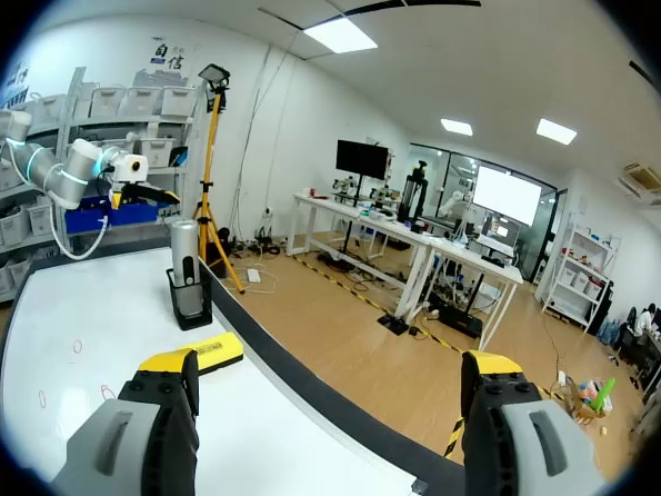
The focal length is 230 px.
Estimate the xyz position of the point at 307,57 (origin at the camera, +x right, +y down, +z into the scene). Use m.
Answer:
(-0.326, -2.696, 2.491)

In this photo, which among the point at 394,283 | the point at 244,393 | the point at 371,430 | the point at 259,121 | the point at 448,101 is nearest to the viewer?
the point at 371,430

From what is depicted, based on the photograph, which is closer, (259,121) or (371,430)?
(371,430)

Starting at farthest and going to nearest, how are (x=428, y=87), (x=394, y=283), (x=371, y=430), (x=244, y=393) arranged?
1. (x=428, y=87)
2. (x=394, y=283)
3. (x=244, y=393)
4. (x=371, y=430)

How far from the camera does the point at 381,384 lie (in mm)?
1218

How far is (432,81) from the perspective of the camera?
8.036ft

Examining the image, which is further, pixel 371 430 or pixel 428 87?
pixel 428 87

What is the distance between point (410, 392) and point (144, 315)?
1.396 metres

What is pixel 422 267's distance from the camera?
1.751 meters

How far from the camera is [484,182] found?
65.69 inches

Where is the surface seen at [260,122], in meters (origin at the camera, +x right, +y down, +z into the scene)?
(-0.855, -1.537, 2.495)

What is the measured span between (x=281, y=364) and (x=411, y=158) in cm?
625.2

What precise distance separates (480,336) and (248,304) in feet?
6.848

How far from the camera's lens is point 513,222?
1555 mm

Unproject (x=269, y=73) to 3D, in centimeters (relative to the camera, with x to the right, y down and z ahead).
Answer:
(-76.6, -219.8, 228.6)

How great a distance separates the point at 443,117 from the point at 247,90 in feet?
11.501

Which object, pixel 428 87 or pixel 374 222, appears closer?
pixel 374 222

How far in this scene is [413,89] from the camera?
9.514ft

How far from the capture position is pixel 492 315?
1.706 metres

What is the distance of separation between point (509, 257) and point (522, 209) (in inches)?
16.52

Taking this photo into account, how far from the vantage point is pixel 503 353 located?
155.9 cm

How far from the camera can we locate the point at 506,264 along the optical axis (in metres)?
1.535

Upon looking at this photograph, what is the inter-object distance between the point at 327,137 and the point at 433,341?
3.145 metres
